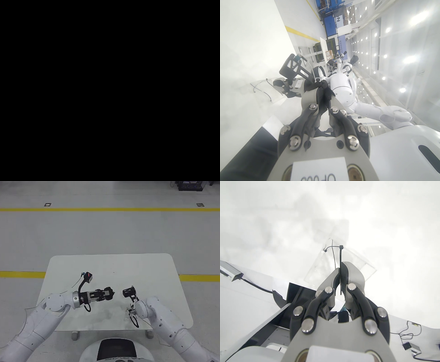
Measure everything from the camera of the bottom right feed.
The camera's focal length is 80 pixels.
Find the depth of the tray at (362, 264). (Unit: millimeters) 170 millimeters.
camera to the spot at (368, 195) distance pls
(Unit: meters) 0.117 meters.
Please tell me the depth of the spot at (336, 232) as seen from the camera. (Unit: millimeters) 150 millimeters.
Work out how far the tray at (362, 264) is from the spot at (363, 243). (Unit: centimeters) 4.4 centimeters.
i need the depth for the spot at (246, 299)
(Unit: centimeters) 138.6 centimeters.
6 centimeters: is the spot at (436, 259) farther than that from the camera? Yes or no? Yes.
